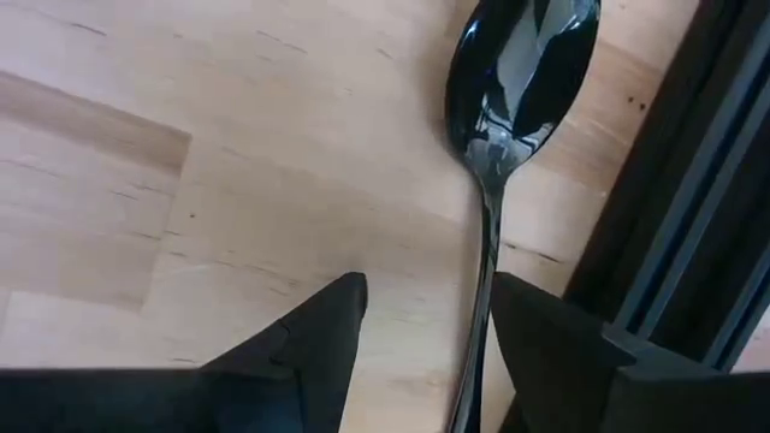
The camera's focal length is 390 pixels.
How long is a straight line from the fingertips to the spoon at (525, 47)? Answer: 6.5 centimetres
